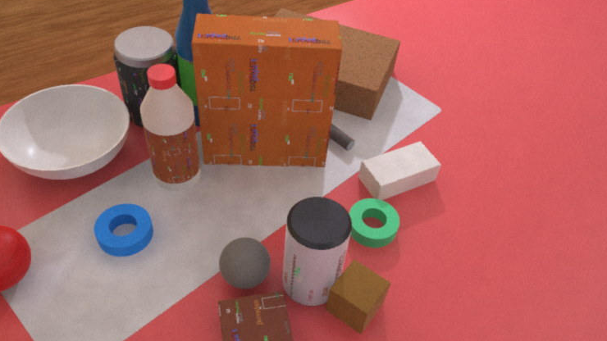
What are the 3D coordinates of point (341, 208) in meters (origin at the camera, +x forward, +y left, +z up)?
(0.548, -0.039, -0.039)

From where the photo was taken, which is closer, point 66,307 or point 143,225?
point 66,307

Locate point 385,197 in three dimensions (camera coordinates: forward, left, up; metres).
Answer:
(0.715, -0.109, -0.036)

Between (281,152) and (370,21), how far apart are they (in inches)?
16.21

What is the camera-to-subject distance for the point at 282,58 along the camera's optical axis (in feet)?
2.007

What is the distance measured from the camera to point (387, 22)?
101.2cm

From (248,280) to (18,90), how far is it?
0.840 meters

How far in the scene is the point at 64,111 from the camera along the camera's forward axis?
2.487 feet

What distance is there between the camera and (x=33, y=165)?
70.2 cm

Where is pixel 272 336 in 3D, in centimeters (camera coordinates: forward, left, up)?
(54.9, 3.1, -17.1)

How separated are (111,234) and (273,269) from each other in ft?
0.632

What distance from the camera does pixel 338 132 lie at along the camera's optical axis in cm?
77.4

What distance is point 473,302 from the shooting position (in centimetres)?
62.2

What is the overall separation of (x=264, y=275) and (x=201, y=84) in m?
0.234

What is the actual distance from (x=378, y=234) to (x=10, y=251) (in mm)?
408

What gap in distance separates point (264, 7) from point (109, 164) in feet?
2.572

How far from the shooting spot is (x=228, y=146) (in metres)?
0.713

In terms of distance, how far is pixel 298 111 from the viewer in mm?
672

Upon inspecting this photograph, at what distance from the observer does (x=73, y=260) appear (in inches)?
24.60
